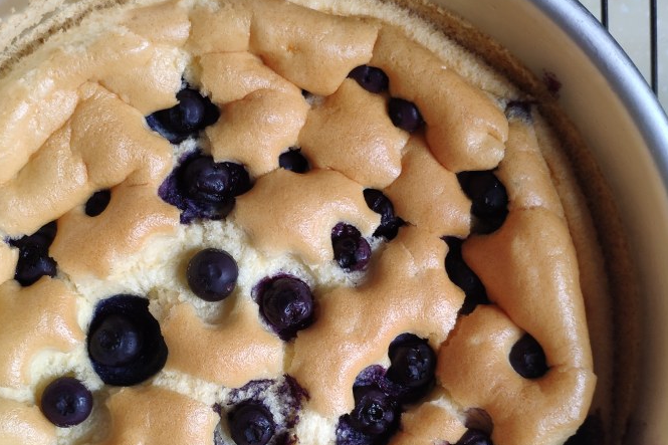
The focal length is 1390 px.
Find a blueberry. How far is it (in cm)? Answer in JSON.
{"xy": [125, 341], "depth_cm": 32.3}
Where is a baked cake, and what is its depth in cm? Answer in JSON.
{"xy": [250, 339], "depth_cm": 32.2}
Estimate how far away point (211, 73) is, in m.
0.329
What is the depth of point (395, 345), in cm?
33.4
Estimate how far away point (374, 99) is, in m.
0.335
